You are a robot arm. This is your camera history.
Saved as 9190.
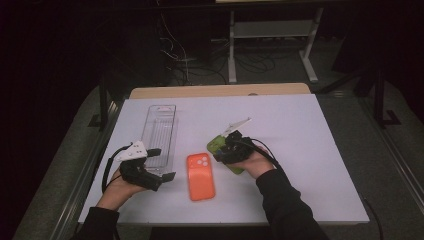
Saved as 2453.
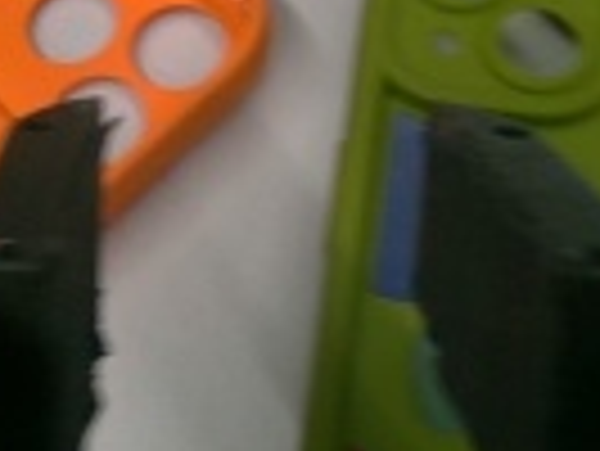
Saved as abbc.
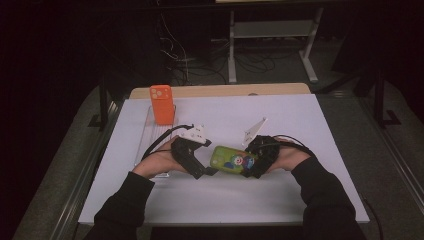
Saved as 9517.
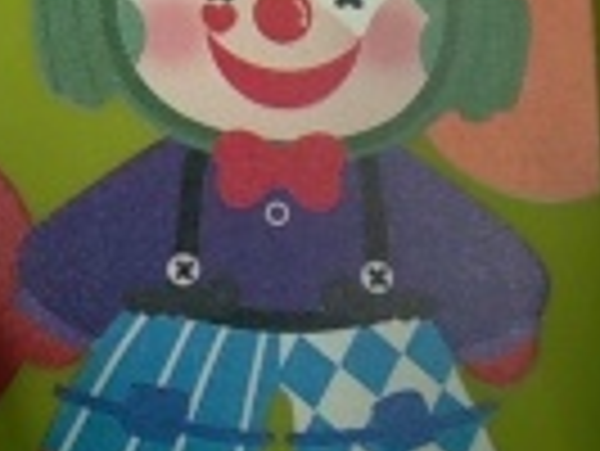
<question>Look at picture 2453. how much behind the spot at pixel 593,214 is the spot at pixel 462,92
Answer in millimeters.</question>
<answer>Roughly 74 millimetres.</answer>
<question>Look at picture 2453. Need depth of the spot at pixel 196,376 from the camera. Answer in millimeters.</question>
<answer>Roughly 155 millimetres.</answer>
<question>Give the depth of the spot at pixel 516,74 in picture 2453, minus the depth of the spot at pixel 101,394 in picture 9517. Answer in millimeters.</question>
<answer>79 millimetres.</answer>
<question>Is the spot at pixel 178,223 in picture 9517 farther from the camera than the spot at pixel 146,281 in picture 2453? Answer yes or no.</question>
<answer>No.</answer>
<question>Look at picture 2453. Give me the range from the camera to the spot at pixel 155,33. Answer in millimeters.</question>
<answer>Roughly 174 millimetres.</answer>
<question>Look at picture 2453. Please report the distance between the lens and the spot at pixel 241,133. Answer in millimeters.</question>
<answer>Roughly 168 millimetres.</answer>
